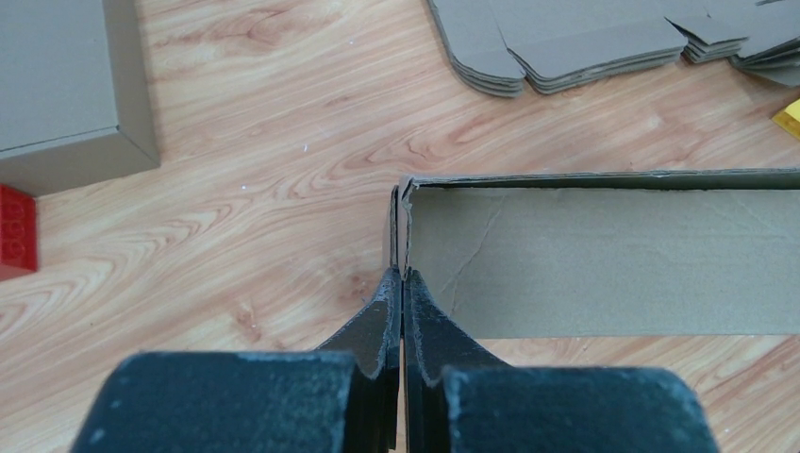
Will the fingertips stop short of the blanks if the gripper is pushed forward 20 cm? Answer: yep
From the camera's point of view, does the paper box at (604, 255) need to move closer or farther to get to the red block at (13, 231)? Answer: farther
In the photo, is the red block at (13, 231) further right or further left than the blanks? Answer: left
